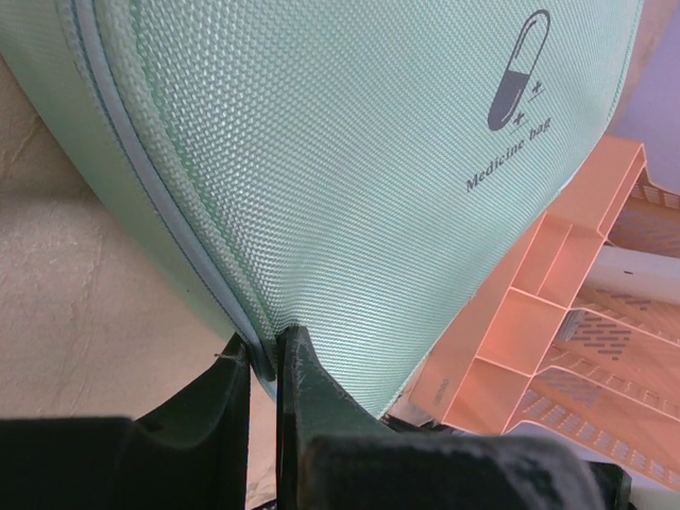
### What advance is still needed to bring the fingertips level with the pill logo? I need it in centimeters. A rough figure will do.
around 7 centimeters

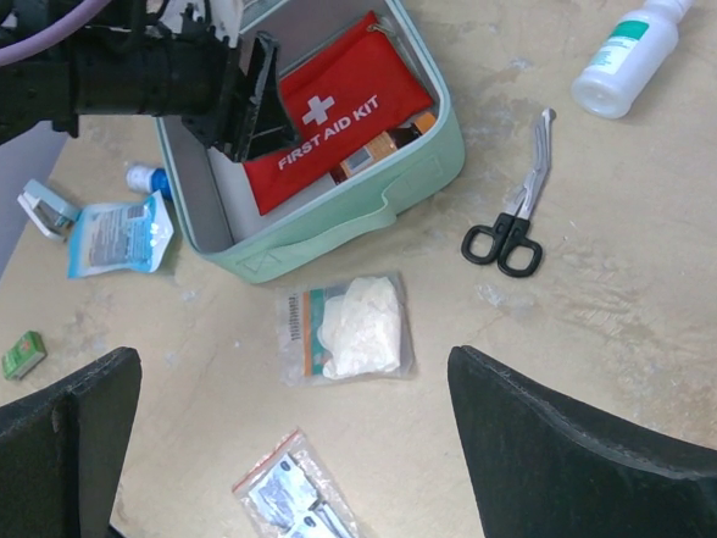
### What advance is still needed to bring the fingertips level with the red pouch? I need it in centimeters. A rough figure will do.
around 38 centimeters

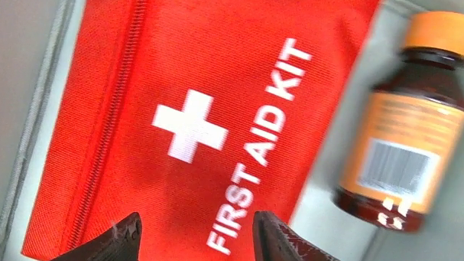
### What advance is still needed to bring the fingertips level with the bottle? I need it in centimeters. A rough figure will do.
around 3 centimeters

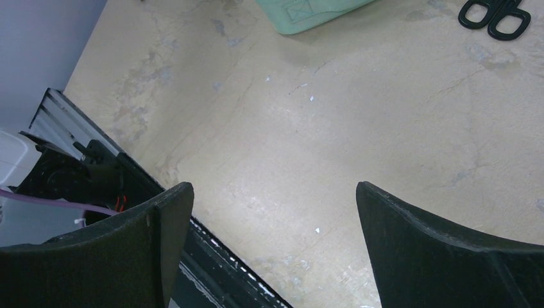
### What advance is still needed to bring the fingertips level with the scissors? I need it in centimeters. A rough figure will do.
around 21 centimeters

